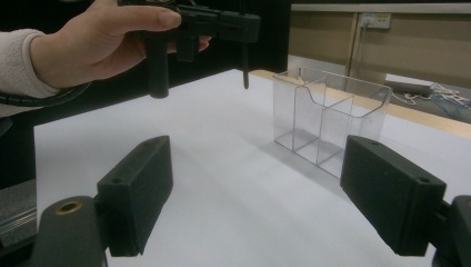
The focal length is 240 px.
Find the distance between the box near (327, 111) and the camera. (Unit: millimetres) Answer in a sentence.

Measured from the camera, the box near (327, 111) is 267 millimetres away.

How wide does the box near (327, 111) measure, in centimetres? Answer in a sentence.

The true width of the box near (327, 111) is 13.4 centimetres.

